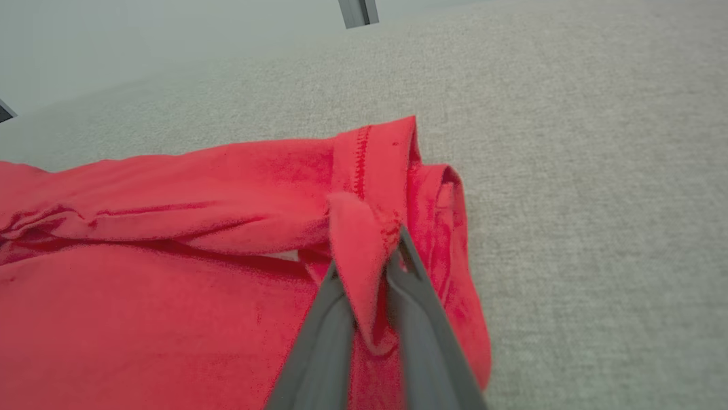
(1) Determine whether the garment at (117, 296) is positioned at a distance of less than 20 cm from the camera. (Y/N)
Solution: Y
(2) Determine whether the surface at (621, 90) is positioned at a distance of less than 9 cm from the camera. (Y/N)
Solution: N
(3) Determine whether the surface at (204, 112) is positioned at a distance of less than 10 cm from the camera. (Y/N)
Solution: N
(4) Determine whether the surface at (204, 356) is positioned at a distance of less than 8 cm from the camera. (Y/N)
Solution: N
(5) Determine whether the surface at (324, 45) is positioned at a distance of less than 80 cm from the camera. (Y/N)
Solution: Y
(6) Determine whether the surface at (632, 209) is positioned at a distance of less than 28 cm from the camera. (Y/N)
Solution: Y
